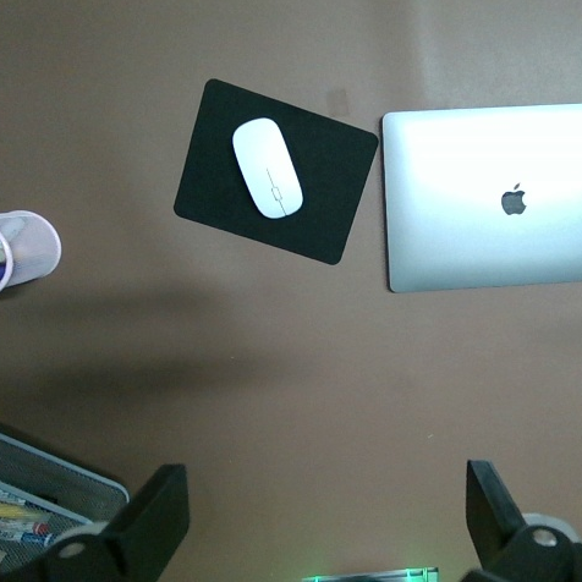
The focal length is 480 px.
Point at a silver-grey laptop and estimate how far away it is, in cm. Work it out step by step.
Position in the image: (506, 196)
Endpoints: (510, 108), (518, 284)
Apparent span = √((518 - 510)² + (284 - 108)²) = 176 px
Physical span ≈ 20.8 cm
Distance from the camera = focal length · physical span / apparent span = 480 · 20.8 / 176 = 56.7 cm
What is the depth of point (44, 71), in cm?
52.3
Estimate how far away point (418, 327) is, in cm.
60.0
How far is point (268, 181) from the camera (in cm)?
53.5
